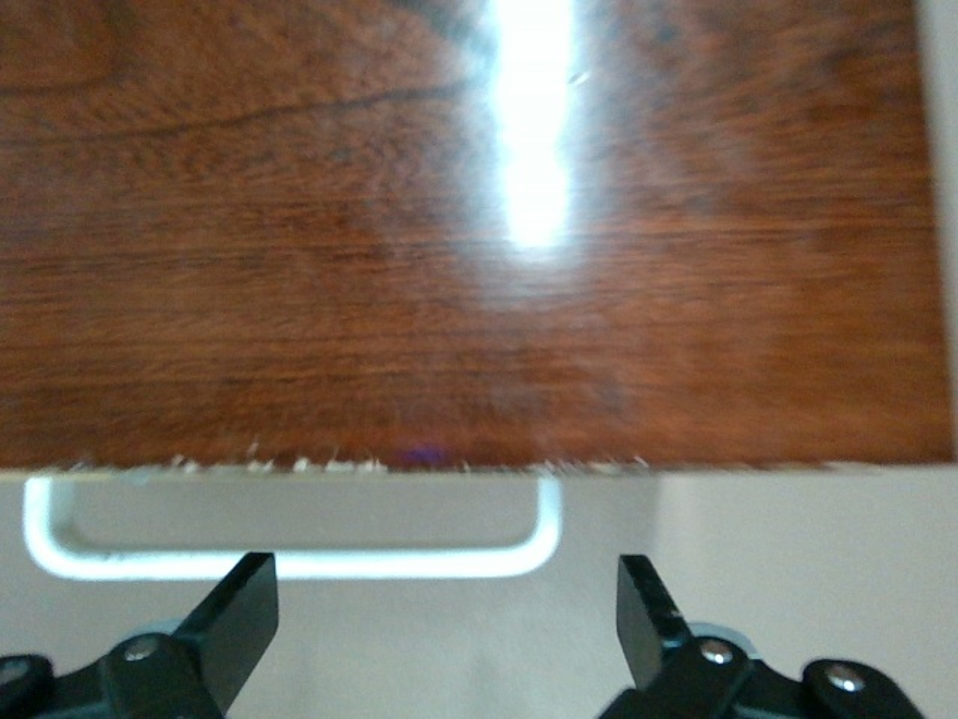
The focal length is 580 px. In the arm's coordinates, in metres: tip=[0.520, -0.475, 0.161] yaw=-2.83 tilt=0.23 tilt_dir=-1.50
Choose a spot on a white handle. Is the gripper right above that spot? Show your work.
White handle: at (54, 545)
Going straight down, the gripper lands at: (451, 513)
Gap right in the picture ≈ -0.221 m
Gap up in the picture ≈ -0.013 m
Picture right, in the arm's axes = (cos(yaw), sin(yaw)) = (cos(-2.83), sin(-2.83)) = (-0.952, -0.307)
Picture up, in the arm's axes = (-sin(yaw), cos(yaw)) = (0.307, -0.952)
Move = gap right · picture right + gap up · picture up = -0.221 · (-0.952, -0.307) + (-0.013) · (0.307, -0.952) = (0.206, 0.080) m
Goal = tip + move = (0.520, -0.475) + (0.206, 0.080) = (0.726, -0.395) m
Length of the move = √(0.206² + 0.080²) = 0.221 m
Lined up (within 0.02 m)? 0.221 ≥ 0.02, so no
